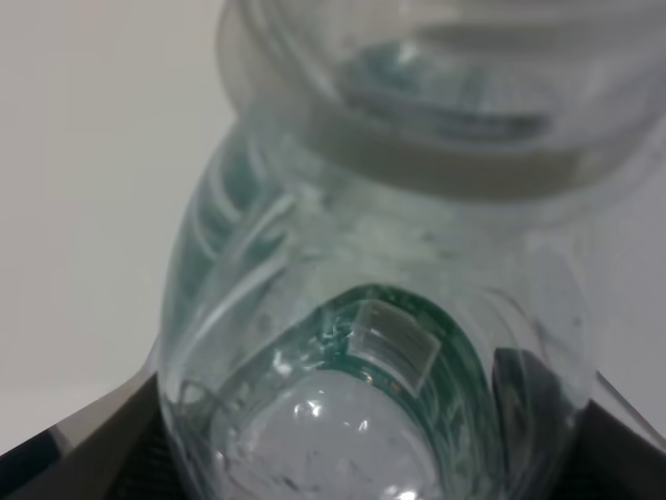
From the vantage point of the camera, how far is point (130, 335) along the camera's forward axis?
0.475 metres

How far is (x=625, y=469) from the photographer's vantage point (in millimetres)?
103

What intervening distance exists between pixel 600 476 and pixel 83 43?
0.676ft

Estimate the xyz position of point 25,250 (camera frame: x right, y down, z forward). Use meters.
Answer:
(-0.140, -0.002, 0.291)

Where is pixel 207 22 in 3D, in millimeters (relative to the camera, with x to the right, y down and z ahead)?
(-51, -95, 261)

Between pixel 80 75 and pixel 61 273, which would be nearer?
pixel 80 75

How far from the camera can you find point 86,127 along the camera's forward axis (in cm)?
25.6

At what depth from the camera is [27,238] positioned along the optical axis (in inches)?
11.21

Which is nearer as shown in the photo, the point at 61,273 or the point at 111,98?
the point at 111,98

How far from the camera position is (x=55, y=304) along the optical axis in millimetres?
352

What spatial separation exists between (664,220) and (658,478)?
0.186m

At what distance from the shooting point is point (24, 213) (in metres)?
0.269

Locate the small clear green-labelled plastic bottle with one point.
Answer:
(364, 344)

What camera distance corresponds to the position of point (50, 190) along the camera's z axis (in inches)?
10.63

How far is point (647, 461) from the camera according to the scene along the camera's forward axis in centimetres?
9.9

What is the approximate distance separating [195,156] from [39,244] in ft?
0.296

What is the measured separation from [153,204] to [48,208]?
0.072m

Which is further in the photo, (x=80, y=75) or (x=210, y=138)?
(x=210, y=138)
